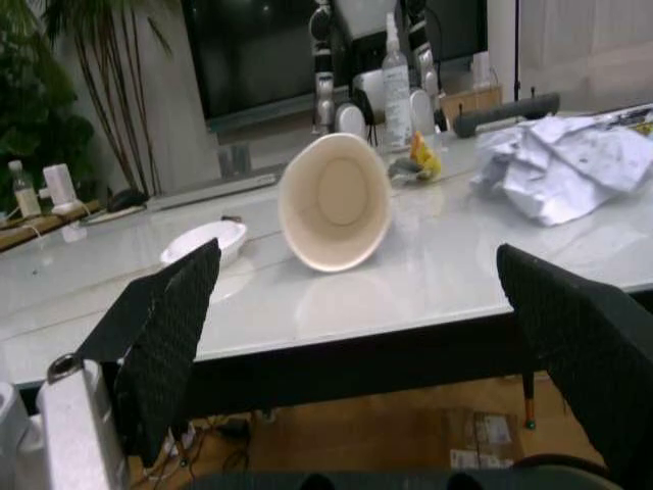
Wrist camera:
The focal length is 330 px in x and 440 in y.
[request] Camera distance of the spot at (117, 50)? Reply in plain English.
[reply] From the lens, the spot at (117, 50) is about 227.4 cm away.
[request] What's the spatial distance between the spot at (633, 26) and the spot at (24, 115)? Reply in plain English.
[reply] The vector from the spot at (633, 26) to the spot at (24, 115) has a length of 325.7 cm.
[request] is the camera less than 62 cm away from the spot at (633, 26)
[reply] no
